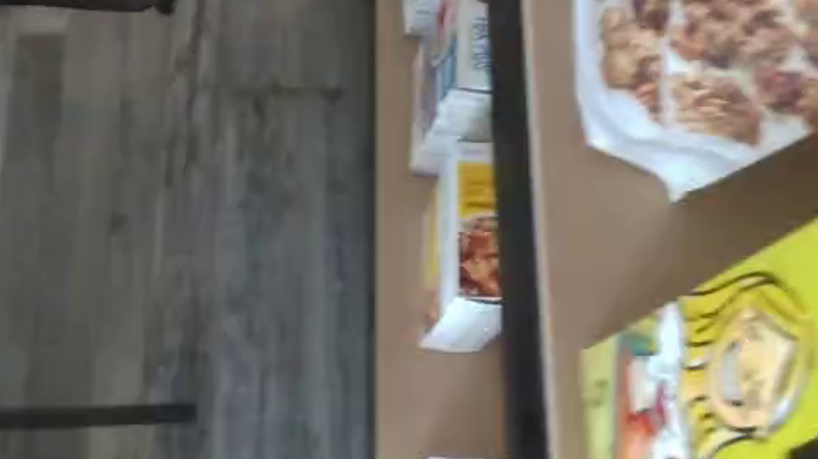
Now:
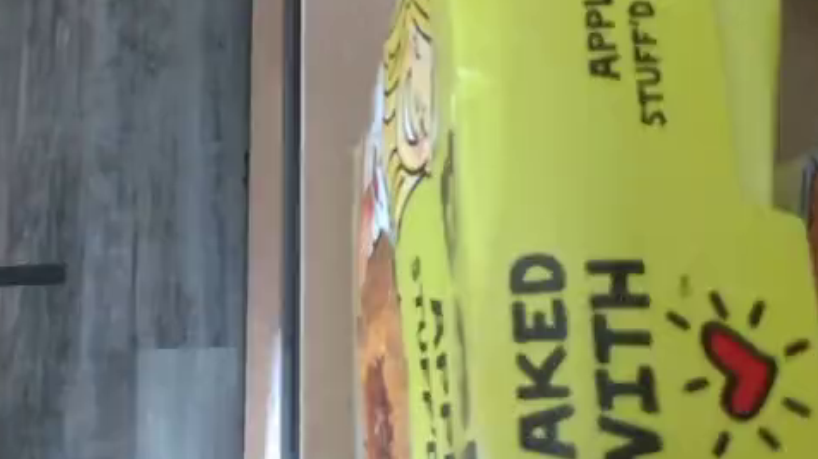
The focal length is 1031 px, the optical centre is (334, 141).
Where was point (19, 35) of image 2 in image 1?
[155, 180]
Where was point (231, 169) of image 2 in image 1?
[354, 309]
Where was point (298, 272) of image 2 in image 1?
out of view
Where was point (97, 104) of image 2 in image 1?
[227, 245]
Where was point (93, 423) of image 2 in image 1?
out of view
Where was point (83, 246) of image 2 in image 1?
[214, 386]
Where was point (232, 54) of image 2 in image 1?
[354, 197]
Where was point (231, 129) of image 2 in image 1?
[353, 270]
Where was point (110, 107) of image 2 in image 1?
[240, 249]
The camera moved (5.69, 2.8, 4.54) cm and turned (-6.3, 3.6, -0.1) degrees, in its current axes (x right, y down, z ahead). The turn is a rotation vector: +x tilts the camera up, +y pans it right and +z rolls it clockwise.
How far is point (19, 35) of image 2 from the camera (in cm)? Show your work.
In image 1: (155, 180)
Lens distortion: small
Without the rotation = (155, 180) rotated by (6.3, -3.6, 0.1) degrees = (87, 66)
Disparity in x = 87 - 19 = 68 px
Pixels from centre = 87 - 334 = -247 px
Depth = (focal length · move right - pixels from centre · move ahead) / disparity = (1031 · 5.69 - (-247) · 4.54) / 68 = (5866.39 - (-1121.38)) / 68 = 6987.77 / 68 = 102.8 cm
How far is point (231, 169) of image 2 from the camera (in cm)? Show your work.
In image 1: (354, 309)
Lens distortion: small
Without the rotation = (354, 309) rotated by (6.3, -3.6, 0.1) degrees = (289, 194)
Disparity in x = 289 - 231 = 58 px
Pixels from centre = 289 - 334 = -45 px
Depth = (focal length · move right - pixels from centre · move ahead) / disparity = (1031 · 5.69 - (-45) · 4.54) / 58 = (5866.39 - (-204.3)) / 58 = 6070.69 / 58 = 104.7 cm
